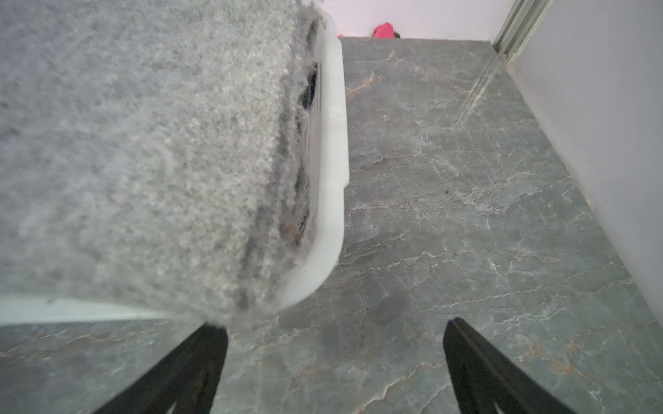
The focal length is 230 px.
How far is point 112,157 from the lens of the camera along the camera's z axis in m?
0.086

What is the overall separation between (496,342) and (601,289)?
0.120 meters

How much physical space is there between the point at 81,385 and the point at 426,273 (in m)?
0.282

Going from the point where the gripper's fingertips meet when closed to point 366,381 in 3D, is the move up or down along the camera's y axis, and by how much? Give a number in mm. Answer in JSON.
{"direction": "down", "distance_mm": 74}

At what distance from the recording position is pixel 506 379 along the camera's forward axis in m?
0.064

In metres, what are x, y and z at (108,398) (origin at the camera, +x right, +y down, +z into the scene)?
(-0.158, 0.130, 0.166)

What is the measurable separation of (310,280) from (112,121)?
104 millimetres

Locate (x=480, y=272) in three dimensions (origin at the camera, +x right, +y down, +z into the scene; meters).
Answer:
(0.140, 0.060, 0.217)

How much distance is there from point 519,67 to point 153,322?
60.9 cm

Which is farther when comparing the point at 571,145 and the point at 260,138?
the point at 571,145

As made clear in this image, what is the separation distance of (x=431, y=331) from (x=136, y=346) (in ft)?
0.772

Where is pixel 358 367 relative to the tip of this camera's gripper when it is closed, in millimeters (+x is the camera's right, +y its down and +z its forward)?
(21, 67, 83)

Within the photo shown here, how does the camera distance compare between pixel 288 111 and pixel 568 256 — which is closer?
pixel 288 111

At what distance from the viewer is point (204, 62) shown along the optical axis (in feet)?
0.381

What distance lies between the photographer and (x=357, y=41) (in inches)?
15.54

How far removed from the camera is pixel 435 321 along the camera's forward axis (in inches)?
7.70

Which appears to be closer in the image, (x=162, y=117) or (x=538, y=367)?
(x=162, y=117)

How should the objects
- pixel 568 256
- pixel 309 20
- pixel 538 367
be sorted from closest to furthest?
pixel 309 20 < pixel 538 367 < pixel 568 256

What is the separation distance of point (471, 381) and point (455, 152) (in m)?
0.258

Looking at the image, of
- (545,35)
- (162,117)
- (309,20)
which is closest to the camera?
(162,117)

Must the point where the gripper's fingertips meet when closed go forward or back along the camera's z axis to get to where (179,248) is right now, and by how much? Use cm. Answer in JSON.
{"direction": "back", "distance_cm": 1.9}

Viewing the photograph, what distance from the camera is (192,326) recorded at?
0.619 feet

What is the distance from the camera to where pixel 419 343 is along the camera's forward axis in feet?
0.615

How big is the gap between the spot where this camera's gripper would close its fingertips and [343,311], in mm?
108

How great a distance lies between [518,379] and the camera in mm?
64

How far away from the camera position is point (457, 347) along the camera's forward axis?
86 mm

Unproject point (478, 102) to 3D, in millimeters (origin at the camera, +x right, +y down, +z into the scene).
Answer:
(211, -135, 331)
